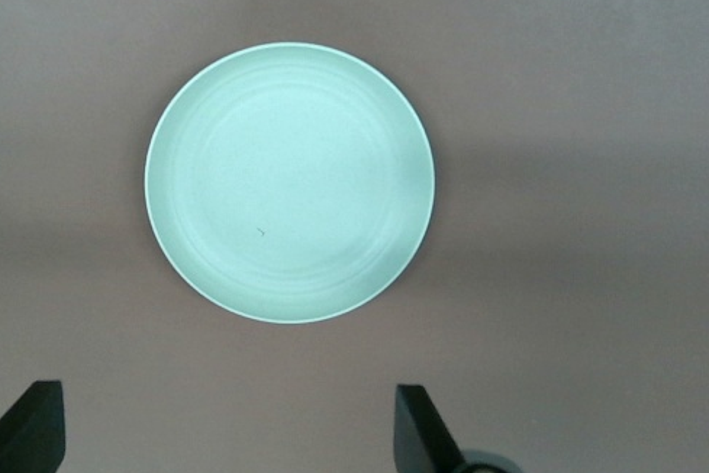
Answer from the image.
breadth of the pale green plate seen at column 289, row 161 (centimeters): 23
